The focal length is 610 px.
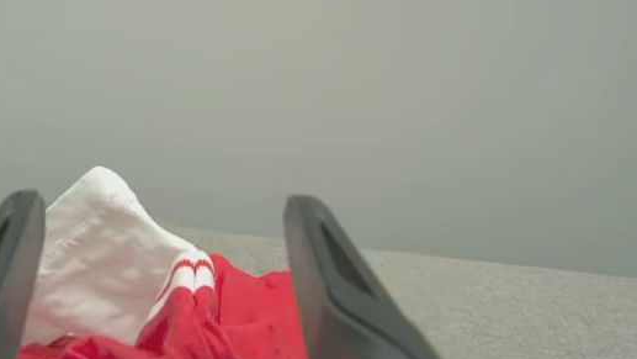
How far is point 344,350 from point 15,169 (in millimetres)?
698

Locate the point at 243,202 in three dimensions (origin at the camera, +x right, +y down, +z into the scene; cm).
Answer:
(-8.4, 2.7, 69.5)

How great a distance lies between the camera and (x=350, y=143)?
0.67 meters

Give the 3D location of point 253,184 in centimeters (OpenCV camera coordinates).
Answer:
(-7.2, 0.6, 68.6)

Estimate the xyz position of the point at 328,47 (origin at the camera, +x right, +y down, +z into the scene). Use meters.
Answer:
(0.008, -0.130, 0.619)

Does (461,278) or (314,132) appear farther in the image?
(314,132)

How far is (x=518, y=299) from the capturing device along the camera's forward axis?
43.8 centimetres

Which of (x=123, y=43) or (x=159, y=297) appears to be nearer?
(x=159, y=297)

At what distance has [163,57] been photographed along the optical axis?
0.62m

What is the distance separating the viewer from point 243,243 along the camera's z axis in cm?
45.5

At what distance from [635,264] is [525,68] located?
0.808ft

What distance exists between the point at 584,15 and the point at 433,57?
0.418 ft

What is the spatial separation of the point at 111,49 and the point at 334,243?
58.0 centimetres

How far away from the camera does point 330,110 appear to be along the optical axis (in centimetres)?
64.8

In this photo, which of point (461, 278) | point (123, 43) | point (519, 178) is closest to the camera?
point (461, 278)

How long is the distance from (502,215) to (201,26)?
0.37 metres

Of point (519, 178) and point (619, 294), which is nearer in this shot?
point (619, 294)

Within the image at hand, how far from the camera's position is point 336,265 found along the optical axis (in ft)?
0.32

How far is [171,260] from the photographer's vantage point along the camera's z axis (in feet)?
0.66

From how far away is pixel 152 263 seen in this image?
0.20 metres

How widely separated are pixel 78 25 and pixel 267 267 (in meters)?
0.36

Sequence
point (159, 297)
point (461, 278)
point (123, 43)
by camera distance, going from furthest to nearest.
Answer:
point (123, 43)
point (461, 278)
point (159, 297)

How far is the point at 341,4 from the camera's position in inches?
23.63
